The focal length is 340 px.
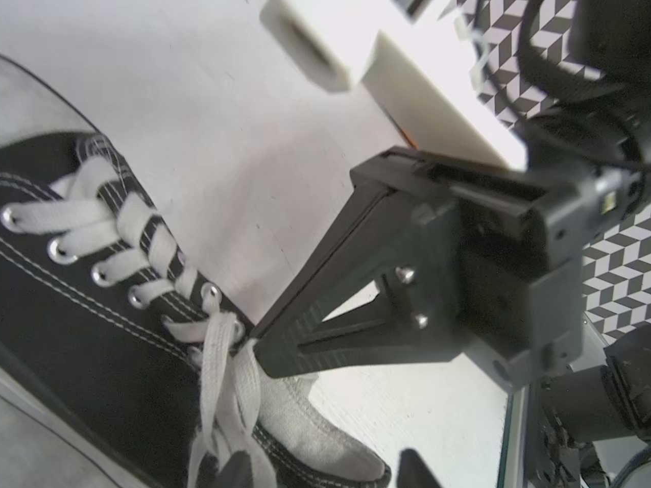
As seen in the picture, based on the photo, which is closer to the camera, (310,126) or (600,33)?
(600,33)

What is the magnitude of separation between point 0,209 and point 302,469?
14.7cm

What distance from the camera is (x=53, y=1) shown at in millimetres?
211

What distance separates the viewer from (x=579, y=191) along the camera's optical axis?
0.099 meters

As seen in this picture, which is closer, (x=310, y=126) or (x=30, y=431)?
(x=30, y=431)

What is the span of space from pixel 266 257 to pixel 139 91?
0.132 m

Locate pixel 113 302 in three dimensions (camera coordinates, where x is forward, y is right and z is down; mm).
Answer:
(130, -85, 22)

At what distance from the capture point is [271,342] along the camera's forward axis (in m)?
0.129

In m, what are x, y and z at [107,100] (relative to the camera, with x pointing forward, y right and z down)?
(0.202, -0.132, -0.081)

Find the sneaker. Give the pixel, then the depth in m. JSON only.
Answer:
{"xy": [28, 295], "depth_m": 0.113}

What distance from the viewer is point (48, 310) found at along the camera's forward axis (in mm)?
116

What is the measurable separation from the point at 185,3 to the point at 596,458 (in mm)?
560

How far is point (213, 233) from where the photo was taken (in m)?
0.207

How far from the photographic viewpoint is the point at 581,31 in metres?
0.139

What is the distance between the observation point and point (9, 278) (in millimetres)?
111

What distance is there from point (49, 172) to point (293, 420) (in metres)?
0.137

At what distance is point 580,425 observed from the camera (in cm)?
32.6

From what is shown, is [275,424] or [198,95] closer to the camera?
[275,424]
